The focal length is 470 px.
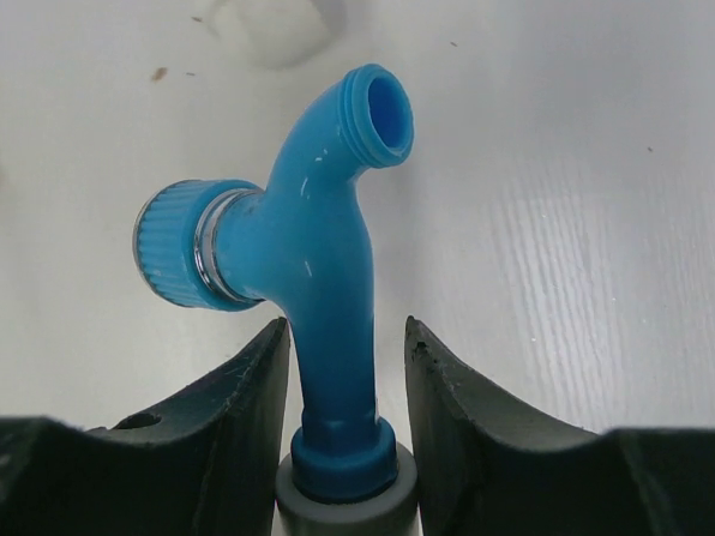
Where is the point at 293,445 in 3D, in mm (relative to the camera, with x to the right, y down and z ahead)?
(-16, 44, 115)

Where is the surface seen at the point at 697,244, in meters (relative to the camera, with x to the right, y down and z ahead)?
(0.151, -0.011, 0.205)

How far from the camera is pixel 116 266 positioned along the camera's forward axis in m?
0.259

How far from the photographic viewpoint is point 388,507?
0.335 ft

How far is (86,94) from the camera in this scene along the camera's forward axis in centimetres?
24.7

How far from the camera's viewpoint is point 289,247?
100 millimetres

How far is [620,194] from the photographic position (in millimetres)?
207

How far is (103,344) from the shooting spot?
267mm

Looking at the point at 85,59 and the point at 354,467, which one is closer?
the point at 354,467

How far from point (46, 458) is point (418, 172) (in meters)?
0.203

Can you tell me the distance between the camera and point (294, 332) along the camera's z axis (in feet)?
0.360

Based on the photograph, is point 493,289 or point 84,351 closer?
point 493,289

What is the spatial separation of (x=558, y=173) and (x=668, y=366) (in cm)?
10.3

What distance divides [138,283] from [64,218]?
0.184 feet

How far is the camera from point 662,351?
21.4 cm

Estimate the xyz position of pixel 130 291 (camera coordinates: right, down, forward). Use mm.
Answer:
(-126, 13, 260)

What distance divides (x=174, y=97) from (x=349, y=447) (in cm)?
20.4

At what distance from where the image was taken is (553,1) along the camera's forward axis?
0.201 m

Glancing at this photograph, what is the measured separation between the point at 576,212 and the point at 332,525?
0.568 ft

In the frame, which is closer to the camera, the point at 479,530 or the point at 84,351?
the point at 479,530

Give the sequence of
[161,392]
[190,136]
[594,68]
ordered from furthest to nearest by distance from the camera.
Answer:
[161,392] > [190,136] > [594,68]

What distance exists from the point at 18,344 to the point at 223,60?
0.676 feet

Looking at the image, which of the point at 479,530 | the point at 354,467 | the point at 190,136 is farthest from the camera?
the point at 190,136
